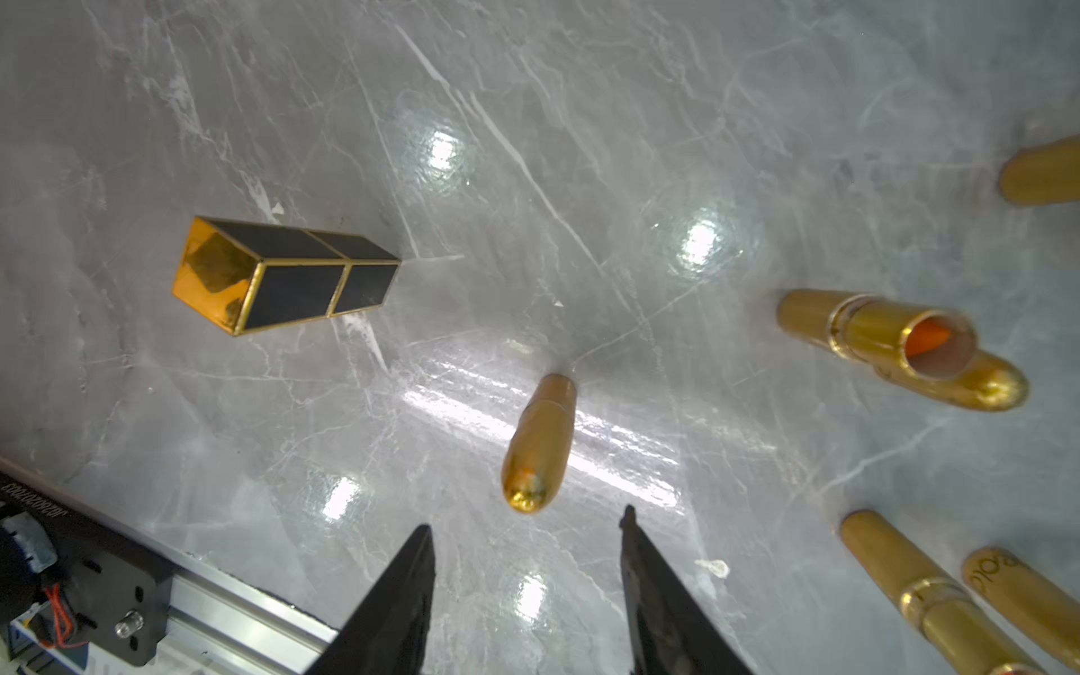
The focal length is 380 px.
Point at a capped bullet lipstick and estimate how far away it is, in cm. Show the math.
Pixel: (537, 443)
Edges: (513, 435), (570, 451)
Apparent span = √((570 − 513)² + (451 − 435)²) = 59 px
Actual span ≈ 1.8 cm
Distance = focal length × actual span / apparent span = 380 × 1.8 / 59 = 11.6 cm
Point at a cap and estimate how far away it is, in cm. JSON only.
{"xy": [291, 288], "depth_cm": 11.4}
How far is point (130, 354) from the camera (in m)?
0.205
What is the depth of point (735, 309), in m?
0.149
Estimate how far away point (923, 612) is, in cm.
11.6
